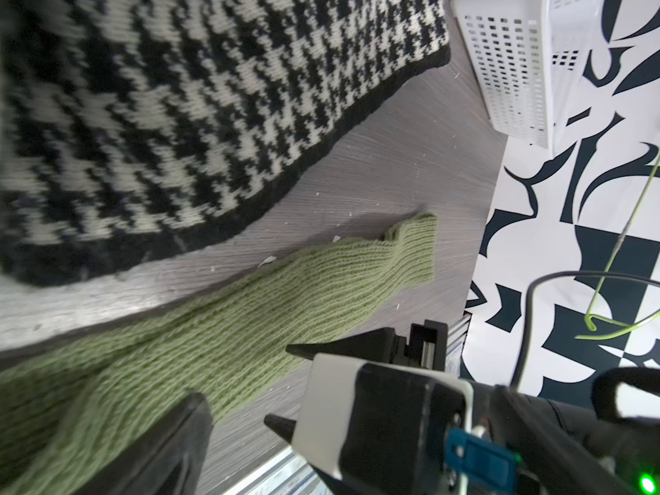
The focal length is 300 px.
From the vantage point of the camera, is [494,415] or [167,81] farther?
[167,81]

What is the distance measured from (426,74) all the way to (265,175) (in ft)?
0.819

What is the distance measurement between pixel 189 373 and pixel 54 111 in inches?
5.66

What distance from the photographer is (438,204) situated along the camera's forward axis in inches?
16.69

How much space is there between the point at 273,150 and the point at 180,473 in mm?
137

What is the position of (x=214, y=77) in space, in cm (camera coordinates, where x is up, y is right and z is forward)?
(7.0, -5.1, 13.1)

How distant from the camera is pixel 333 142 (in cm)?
21.6

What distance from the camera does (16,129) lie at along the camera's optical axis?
0.108 m

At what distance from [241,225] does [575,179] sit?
70.3 cm

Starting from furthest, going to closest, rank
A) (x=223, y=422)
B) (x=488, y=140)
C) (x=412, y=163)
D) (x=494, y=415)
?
(x=488, y=140)
(x=412, y=163)
(x=223, y=422)
(x=494, y=415)

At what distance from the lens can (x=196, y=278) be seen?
186 millimetres

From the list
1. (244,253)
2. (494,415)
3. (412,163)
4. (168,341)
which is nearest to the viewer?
(494,415)

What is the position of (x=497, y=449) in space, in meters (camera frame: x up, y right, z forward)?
(-0.054, 0.048, 0.082)

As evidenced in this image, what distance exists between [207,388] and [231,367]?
0.060 ft

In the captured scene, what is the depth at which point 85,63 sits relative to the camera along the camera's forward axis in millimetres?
100

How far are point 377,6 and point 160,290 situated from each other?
0.756 ft

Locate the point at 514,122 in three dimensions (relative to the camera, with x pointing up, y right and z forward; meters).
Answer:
(0.182, 0.289, 0.446)

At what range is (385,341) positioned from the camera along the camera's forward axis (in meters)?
0.166

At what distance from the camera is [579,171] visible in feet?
1.897

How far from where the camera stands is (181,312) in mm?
182

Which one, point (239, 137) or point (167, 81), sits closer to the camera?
point (167, 81)

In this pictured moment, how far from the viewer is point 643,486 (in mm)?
99

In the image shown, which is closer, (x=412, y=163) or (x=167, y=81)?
(x=167, y=81)
